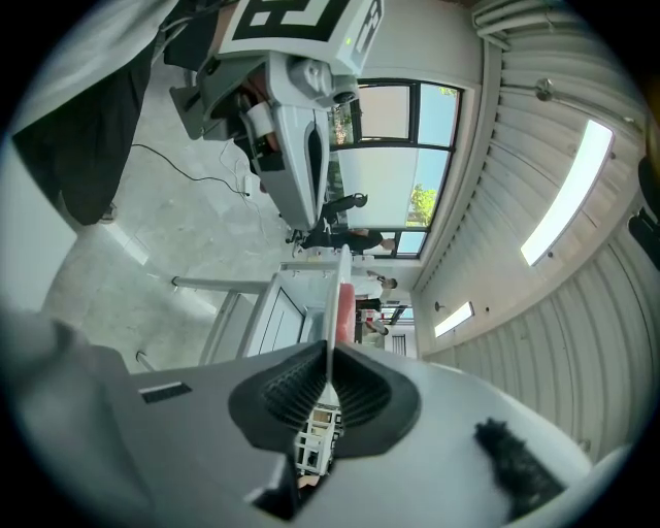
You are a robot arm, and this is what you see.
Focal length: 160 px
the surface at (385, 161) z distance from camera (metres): 2.120
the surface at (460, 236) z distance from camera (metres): 2.443
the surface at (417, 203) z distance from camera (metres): 2.693
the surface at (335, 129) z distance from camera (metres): 1.845
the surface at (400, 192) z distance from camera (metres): 2.523
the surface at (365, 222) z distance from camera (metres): 3.147
